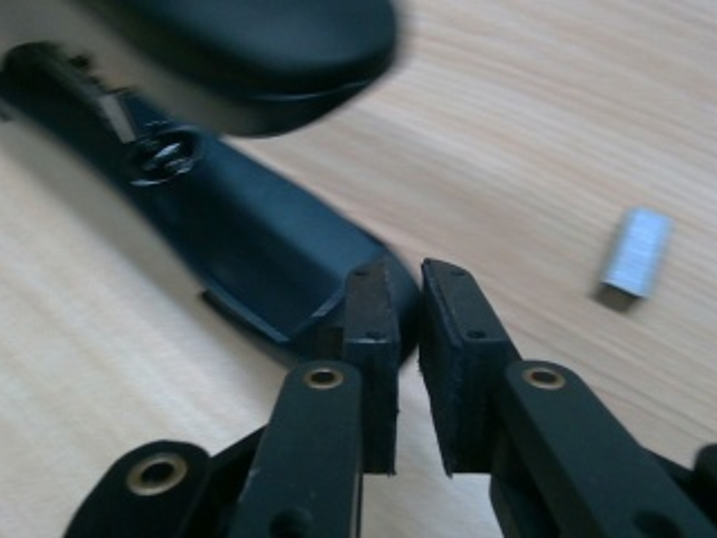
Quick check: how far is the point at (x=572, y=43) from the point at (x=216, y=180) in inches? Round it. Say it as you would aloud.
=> Seven inches.
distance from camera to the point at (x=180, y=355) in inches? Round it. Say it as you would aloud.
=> Six inches.
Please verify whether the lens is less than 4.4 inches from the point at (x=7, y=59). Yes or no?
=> No.
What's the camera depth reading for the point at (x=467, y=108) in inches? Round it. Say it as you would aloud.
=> Eight inches.
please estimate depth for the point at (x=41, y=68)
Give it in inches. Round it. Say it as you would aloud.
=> Seven inches.
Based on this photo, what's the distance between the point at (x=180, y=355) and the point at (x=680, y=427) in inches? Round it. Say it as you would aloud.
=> Six inches.
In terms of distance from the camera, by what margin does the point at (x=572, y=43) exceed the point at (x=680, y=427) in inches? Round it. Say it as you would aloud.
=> Four inches.
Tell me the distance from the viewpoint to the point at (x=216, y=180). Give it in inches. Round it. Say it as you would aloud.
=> Seven inches.
